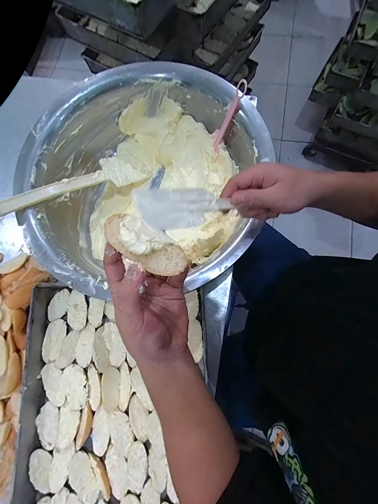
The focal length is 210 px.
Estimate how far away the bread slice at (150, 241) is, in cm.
18.5
